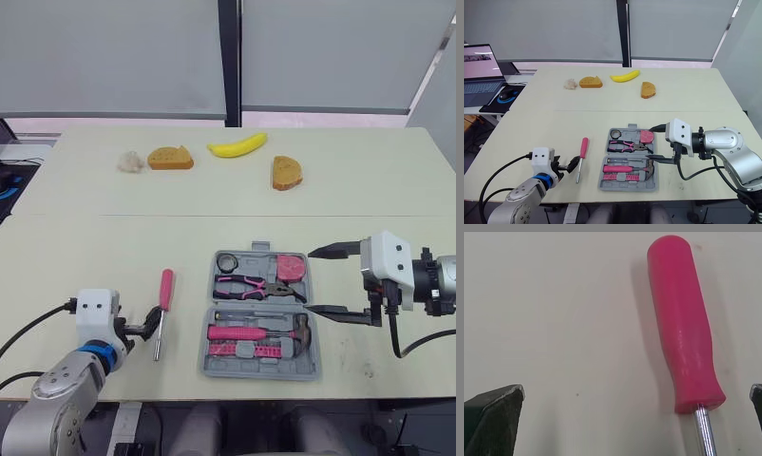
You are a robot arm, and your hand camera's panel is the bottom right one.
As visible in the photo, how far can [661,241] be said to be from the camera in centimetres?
16.1

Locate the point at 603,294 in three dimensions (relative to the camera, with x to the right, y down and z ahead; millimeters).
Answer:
(-5, -24, 167)

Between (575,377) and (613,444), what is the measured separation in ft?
0.108

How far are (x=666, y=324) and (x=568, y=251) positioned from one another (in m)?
0.069

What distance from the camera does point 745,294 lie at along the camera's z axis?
17.4 centimetres

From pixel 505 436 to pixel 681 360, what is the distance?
0.260 ft

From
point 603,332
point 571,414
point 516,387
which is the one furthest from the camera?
point 603,332

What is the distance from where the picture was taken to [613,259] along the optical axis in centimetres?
17.8

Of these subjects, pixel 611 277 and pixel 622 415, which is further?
pixel 611 277

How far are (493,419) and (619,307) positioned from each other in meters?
0.100

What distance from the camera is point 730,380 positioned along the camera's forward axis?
150 mm

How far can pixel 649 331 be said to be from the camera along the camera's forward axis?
0.522 ft

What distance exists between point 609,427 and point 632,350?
3.8cm

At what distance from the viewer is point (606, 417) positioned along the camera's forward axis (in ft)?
0.448

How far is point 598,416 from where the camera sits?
0.136 m

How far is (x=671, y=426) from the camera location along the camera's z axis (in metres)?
0.137

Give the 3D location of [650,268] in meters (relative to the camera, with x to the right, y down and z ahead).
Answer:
(0.018, -0.036, 0.163)

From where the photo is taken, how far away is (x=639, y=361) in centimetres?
15.1

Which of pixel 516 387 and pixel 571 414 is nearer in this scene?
pixel 516 387

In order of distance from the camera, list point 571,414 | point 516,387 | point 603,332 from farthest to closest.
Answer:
point 603,332 → point 571,414 → point 516,387

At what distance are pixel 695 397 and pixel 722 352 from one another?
0.123 feet

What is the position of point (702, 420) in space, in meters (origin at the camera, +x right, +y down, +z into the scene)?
(0.036, 0.031, 0.134)

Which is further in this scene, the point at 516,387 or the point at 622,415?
the point at 622,415
